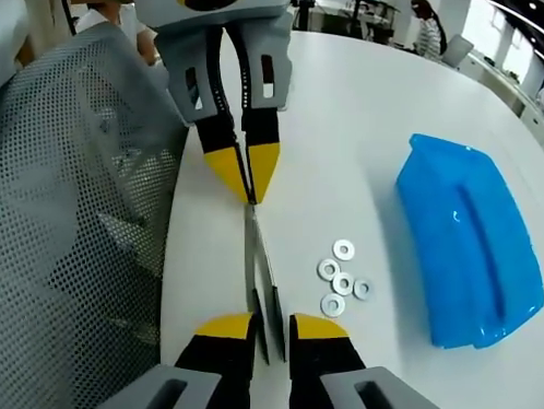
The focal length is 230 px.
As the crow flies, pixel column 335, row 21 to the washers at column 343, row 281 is 272.4 centimetres.
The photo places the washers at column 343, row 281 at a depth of 14.5 centimetres.
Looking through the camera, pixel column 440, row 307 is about 11.5 centimetres away.
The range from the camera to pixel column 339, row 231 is 16.7 centimetres.
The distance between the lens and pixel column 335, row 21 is 184.3 centimetres.
